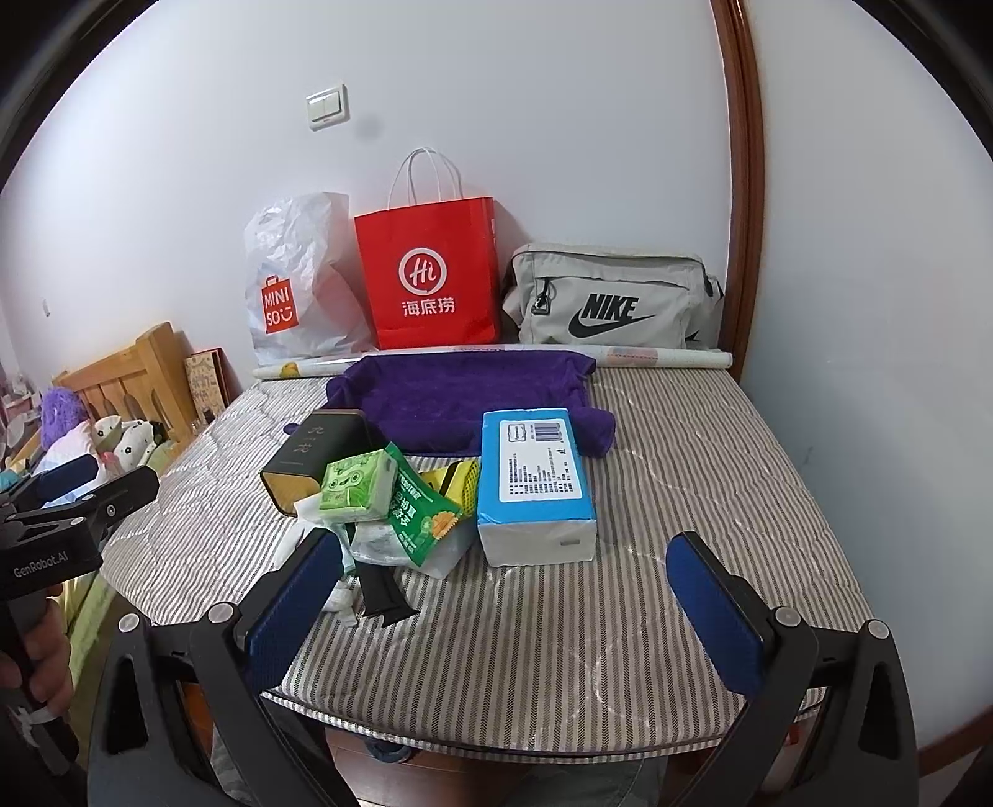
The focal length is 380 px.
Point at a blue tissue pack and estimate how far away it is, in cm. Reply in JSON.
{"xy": [535, 516], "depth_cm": 27.1}
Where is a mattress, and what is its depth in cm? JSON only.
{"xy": [574, 662], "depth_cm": 22.8}
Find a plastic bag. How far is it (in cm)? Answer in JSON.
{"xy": [305, 312], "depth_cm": 58.6}
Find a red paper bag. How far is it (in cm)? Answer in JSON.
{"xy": [429, 259], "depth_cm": 59.0}
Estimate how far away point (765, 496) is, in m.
0.34
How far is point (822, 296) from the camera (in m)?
0.41
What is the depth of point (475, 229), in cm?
56.1
